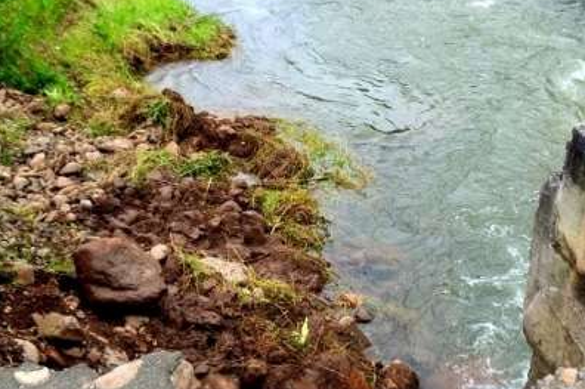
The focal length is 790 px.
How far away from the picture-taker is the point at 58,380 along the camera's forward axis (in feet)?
10.7

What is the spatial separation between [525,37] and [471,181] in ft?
13.1

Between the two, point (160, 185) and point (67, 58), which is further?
point (67, 58)

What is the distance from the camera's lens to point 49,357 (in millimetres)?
3813

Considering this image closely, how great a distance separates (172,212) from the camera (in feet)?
19.7

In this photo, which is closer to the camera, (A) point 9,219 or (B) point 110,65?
(A) point 9,219

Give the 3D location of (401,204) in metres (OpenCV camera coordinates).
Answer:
(0.94, 0.09, 6.86)

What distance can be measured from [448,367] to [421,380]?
22 centimetres

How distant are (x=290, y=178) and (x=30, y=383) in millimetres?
4021

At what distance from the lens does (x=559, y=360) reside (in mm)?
4295

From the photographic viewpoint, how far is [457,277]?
594 cm

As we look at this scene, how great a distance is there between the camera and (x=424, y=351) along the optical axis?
5284 millimetres

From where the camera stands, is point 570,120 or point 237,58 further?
point 237,58

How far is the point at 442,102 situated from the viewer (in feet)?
28.5

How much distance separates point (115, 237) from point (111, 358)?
1282 millimetres

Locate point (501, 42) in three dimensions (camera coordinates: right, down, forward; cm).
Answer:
(273, -199, 1020)

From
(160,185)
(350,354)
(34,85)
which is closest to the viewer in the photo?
(350,354)

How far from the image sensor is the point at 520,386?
4.98m

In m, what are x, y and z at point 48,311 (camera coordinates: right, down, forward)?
(-1.29, 0.62, 4.26)

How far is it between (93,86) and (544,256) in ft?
16.6

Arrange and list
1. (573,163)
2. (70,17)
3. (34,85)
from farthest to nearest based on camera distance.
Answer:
(70,17), (34,85), (573,163)

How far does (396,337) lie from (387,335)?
6cm

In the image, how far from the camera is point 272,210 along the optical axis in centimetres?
643
